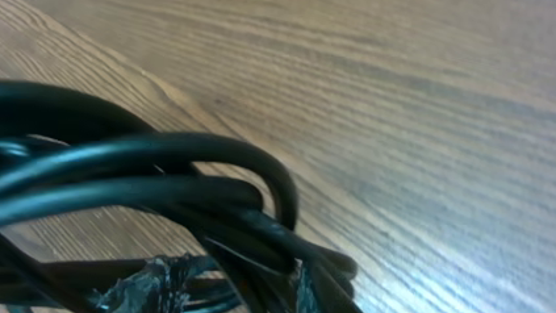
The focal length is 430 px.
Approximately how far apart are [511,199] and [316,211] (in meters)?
0.118

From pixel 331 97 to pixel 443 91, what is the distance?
7.9 cm

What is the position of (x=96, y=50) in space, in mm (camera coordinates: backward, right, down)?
(-408, -183, -106)

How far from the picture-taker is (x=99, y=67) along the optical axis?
15.61 inches

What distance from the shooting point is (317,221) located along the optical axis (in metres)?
0.288

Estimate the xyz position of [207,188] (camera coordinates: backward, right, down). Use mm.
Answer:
(-90, -15, 7)

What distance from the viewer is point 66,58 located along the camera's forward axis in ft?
1.355

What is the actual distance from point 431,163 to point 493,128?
0.155 ft

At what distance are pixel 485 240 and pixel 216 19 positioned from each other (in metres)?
0.283

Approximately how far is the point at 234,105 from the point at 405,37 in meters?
0.145

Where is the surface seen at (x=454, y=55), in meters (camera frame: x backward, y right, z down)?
(-0.321, 0.130, -0.075)

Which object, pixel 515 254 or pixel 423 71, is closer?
pixel 515 254

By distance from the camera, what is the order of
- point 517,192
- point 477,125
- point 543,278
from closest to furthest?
point 543,278 → point 517,192 → point 477,125

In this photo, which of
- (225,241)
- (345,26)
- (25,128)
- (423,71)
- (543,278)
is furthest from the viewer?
(345,26)

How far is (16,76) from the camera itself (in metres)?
0.417

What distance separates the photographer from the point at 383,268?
0.876ft

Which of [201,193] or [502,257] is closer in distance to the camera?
[201,193]

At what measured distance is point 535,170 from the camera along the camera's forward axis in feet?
0.899

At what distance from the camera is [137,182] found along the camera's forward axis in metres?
0.080

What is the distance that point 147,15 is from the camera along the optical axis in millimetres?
415

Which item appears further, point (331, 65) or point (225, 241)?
point (331, 65)

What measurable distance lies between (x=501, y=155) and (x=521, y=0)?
0.442ft

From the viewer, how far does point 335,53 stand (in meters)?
0.344
